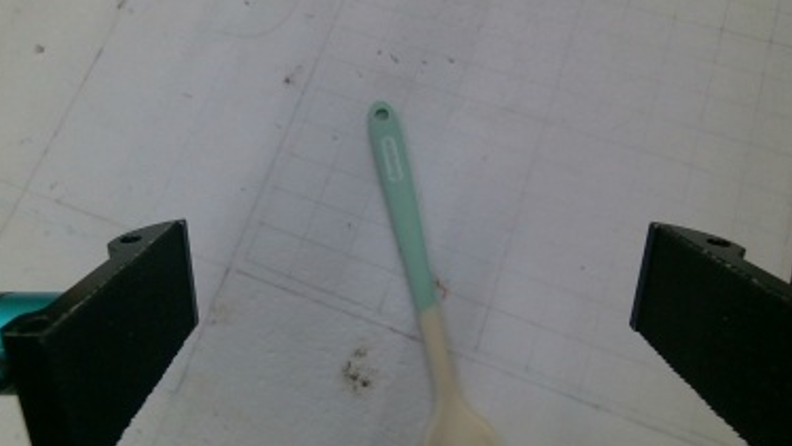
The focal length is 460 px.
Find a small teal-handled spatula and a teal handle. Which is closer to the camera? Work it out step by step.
Small teal-handled spatula: pixel (459, 444), depth ≈ 19.8 cm
Teal handle: pixel (387, 140), depth ≈ 23.2 cm
Comparison: 19.8 < 23.2
Closer: small teal-handled spatula
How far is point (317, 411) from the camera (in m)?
0.209
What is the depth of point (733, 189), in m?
0.217
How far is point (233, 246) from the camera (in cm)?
23.1
